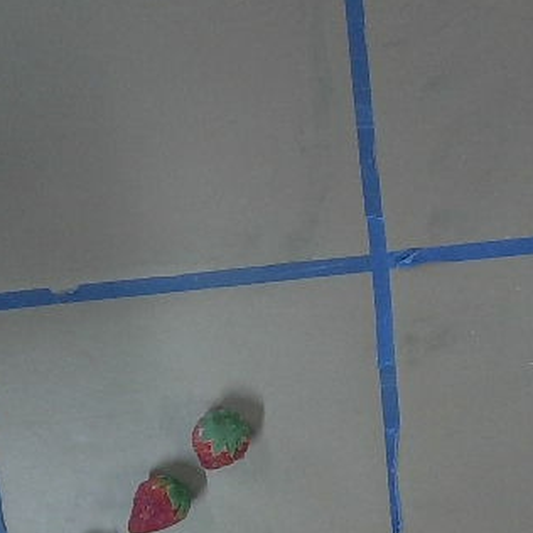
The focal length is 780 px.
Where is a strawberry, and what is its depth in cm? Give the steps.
Position in the image: (221, 432)
Edge pixels: (194, 450), (247, 424)
Size in pixels = sqrt((247 - 194)^2 + (450 - 424)^2) = 59 px
Real size: about 3.3 cm
Depth = focal length * real size / size in pixels = 780 * 3.3 / 59 = 43.6 cm
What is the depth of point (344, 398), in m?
0.47
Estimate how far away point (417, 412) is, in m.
0.47
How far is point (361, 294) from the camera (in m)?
0.46
